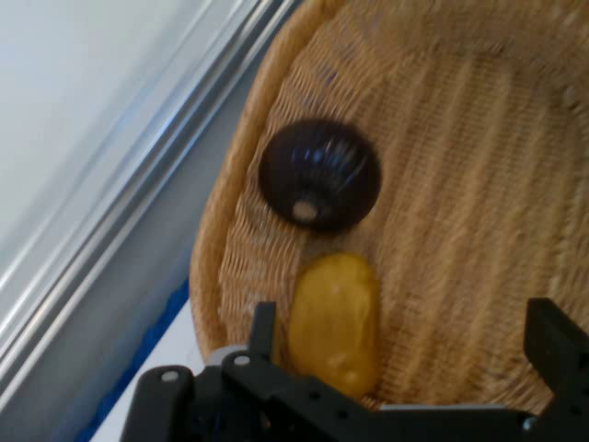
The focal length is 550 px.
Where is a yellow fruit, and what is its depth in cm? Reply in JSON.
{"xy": [334, 313], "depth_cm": 33.9}
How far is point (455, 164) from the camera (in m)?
0.396
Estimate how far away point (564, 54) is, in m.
0.388
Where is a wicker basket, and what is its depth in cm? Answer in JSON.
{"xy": [467, 92], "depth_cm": 41.0}
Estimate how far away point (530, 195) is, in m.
0.375
